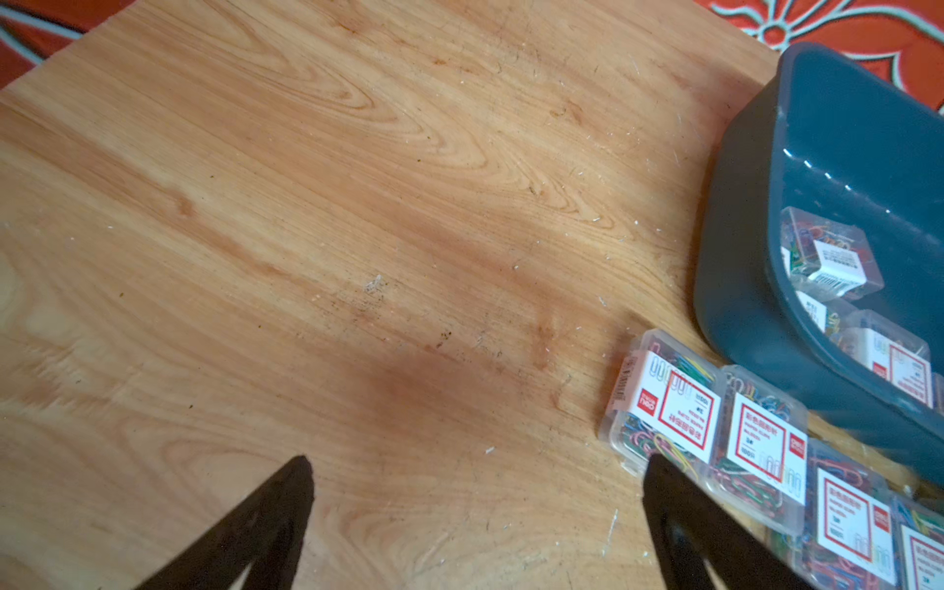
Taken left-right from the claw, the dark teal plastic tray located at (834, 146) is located 31 cm to the right.
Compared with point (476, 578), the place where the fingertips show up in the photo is higher.
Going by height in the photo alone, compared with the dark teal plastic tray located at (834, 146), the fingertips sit lower.
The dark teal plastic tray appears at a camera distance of 28 cm.
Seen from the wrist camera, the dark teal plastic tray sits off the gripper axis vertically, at 6 cm up.
